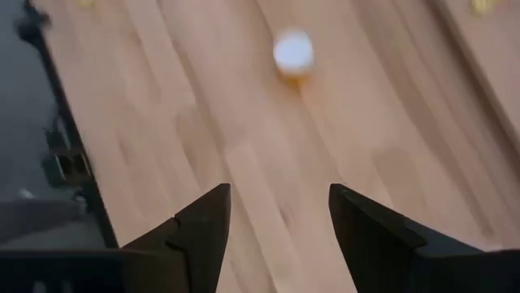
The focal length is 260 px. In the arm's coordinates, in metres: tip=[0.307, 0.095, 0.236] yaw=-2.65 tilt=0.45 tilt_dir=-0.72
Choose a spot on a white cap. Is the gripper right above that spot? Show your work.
White cap: pixel (293, 53)
Spot straight below the gripper: (296, 174)
Error right in the image ≈ 0.000 m
Error up in the image ≈ 0.137 m
Image right, in the arm's axes = (cos(yaw), sin(yaw)) = (cos(-2.65), sin(-2.65)) = (-0.882, -0.472)
Image up, in the arm's axes = (-sin(yaw), cos(yaw)) = (0.472, -0.882)
Move = error right × image right + error up × image up = 0.000 × (-0.882, -0.472) + 0.137 × (0.472, -0.882) = (0.065, -0.121) m
New position = tip + move = (0.307, 0.095) + (0.065, -0.121) = (0.372, -0.026) m
Length of the move = √(0.065² + (-0.121)²) = 0.137 m
Lined up (within 0.02 m)? 0.137 ≥ 0.02, so no
